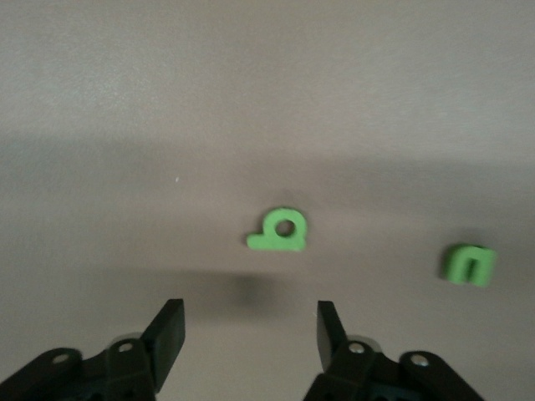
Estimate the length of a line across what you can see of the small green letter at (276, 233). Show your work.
True span: about 2.3 cm
Edge pixels: (276, 209), (276, 250)
Span in the image = 250 - 209 = 41 px
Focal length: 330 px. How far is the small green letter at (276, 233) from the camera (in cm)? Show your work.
Distance = focal length * true span / span in the image = 330 * 2.3 / 41 = 18.5 cm
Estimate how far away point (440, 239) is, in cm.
19.1
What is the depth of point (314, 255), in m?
0.189
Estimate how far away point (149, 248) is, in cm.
18.4
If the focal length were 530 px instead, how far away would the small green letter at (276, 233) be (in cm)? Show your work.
Distance = focal length * true span / span in the image = 530 * 2.3 / 41 = 29.7 cm
